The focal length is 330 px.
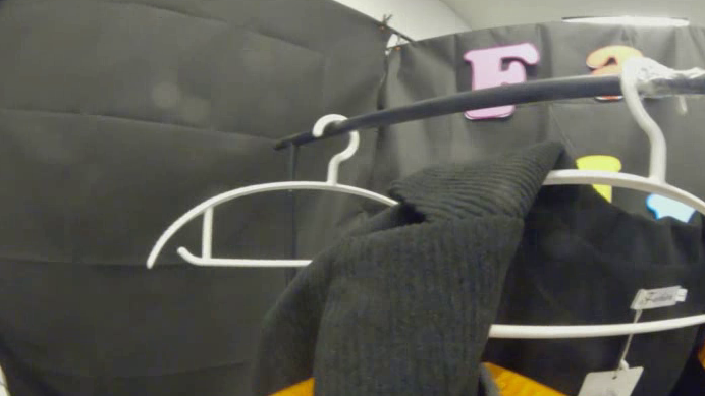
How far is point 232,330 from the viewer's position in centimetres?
85.5

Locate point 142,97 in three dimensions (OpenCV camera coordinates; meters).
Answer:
(-0.600, -0.314, 0.727)

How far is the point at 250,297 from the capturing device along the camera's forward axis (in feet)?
2.987

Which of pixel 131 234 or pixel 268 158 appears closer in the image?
pixel 131 234

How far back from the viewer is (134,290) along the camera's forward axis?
678mm

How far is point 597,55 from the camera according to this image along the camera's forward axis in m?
0.753

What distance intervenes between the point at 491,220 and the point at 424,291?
1.22 inches

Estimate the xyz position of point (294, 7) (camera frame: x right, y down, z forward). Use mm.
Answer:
(-270, -875, 1104)

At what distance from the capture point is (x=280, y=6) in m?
1.057

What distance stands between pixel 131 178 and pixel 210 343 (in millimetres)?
558

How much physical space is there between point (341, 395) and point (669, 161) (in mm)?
928

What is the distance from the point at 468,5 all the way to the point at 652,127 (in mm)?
3500

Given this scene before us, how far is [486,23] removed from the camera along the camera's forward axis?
2929mm

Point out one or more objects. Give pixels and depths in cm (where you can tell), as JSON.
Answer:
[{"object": "paper tag", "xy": [608, 391]}, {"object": "dark rail", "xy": [488, 100], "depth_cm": 22.3}, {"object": "black knit garment", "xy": [407, 317], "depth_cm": 8.3}, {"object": "white hanger", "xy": [676, 195]}]

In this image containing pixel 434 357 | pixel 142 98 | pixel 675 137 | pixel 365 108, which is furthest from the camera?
pixel 365 108

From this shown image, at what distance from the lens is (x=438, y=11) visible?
258.1cm

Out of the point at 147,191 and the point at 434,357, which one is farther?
the point at 147,191

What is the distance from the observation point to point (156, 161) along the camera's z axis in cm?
76.2
